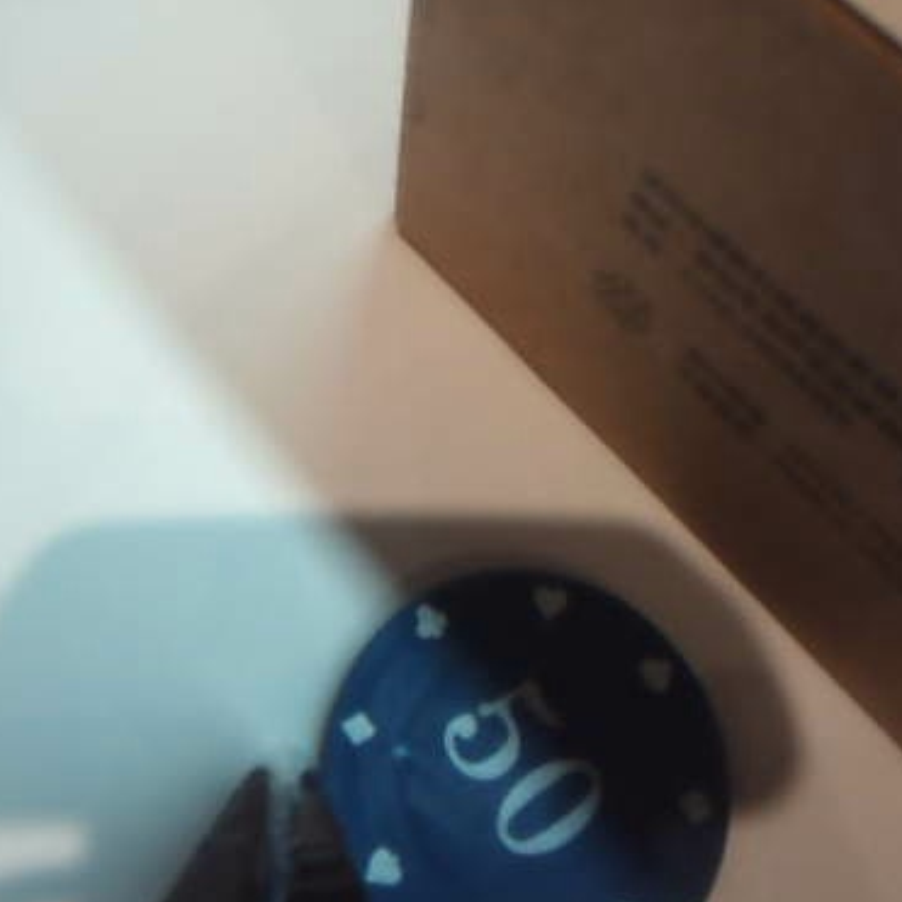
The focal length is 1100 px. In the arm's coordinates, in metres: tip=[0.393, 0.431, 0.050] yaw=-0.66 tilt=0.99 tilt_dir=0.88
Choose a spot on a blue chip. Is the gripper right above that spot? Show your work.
Blue chip: at (526, 774)
Going straight down, the gripper lands at: (288, 782)
Offset right in the picture ≈ 0.022 m
Offset up in the picture ≈ 0.001 m
Picture right, in the arm's axes = (cos(yaw), sin(yaw)) = (cos(-0.66), sin(-0.66)) = (0.790, -0.613)
Picture up, in the arm's axes = (-sin(yaw), cos(yaw)) = (0.613, 0.790)
Move = offset right * picture right + offset up * picture up = 0.022 * (0.790, -0.613) + 0.001 * (0.613, 0.790) = (0.018, -0.013) m
Goal = tip + move = (0.393, 0.431) + (0.018, -0.013) = (0.411, 0.418) m
Distance to move = sqrt(0.018^2 + (-0.013)^2) = 0.022 m
Lined up (within 0.02 m)? 0.022 >= 0.02, so no
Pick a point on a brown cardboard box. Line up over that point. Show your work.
Brown cardboard box: at (849, 322)
Going straight down, the gripper lands at: (288, 782)
Offset right in the picture ≈ 0.039 m
Offset up in the picture ≈ 0.026 m
Picture right, in the arm's axes = (cos(yaw), sin(yaw)) = (cos(-0.66), sin(-0.66)) = (0.790, -0.613)
Picture up, in the arm's axes = (-sin(yaw), cos(yaw)) = (0.613, 0.790)
Move = offset right * picture right + offset up * picture up = 0.039 * (0.790, -0.613) + 0.026 * (0.613, 0.790) = (0.047, -0.003) m
Goal = tip + move = (0.393, 0.431) + (0.047, -0.003) = (0.440, 0.428) m
Distance to move = sqrt(0.047^2 + (-0.003)^2) = 0.047 m
Lined up to begin with (within 0.02 m)? 0.047 >= 0.02, so no
